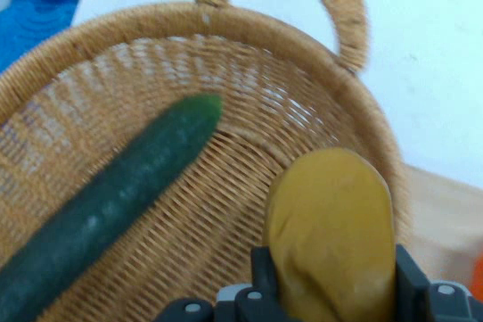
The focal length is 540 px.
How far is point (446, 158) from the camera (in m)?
0.368
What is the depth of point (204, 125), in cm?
34.4
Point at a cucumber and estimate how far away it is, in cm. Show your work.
Pixel: (71, 241)
Edge pixels: (55, 214), (98, 258)
Apparent span = sqrt((98 - 55)^2 + (258 - 214)^2) = 62 px
Physical span: about 3.6 cm
Distance from the camera = focal length * physical span / apparent span = 540 * 3.6 / 62 = 31.4 cm
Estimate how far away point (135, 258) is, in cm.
35.2
